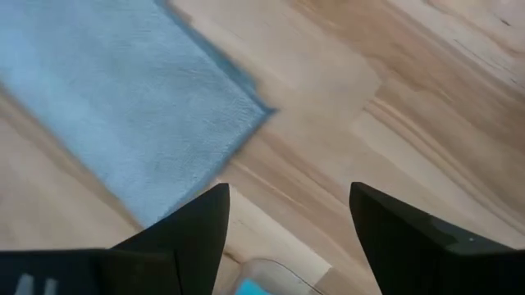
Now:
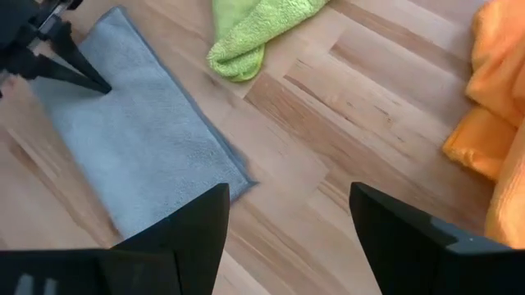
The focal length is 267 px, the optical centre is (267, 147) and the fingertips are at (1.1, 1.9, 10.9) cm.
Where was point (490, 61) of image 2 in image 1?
out of view
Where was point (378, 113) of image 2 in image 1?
out of view
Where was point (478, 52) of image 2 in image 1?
out of view
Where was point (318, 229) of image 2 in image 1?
[363, 164]
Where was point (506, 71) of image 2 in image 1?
out of view
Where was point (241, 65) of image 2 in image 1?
out of view
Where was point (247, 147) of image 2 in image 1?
[260, 58]
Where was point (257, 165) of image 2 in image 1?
[275, 80]
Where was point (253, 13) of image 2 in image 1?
out of view
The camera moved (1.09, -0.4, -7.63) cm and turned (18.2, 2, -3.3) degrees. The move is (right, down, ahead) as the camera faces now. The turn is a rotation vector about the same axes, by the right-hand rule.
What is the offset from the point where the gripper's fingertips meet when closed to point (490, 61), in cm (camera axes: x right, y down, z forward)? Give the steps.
In image 1: out of view, so can't triangulate
Depth ~ 22.1 cm
Right of the camera ~ 18.7 cm
Down from the camera ~ -7.2 cm
Offset = (right, down, depth) - fingertips = (18.7, -7.2, 22.1) - (1.1, 1.9, 10.9) = (17.6, -9.1, 11.2) cm
If I closed now, would that point be between the fingertips? no
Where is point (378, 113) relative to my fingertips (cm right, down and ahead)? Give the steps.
In image 1: out of view, so can't triangulate
Depth ~ 25.6 cm
Right of the camera = (x - centre x) * depth / focal length = (378 - 267) * 25.6 / 267 = 10.6 cm
Down from the camera = (y - centre y) * depth / focal length = (113 - 147) * 25.6 / 267 = -3.3 cm
Offset = (right, down, depth) - fingertips = (10.6, -3.3, 25.6) - (1.1, 1.9, 10.9) = (9.5, -5.2, 14.7) cm
If I closed now, would that point be between the fingertips? no
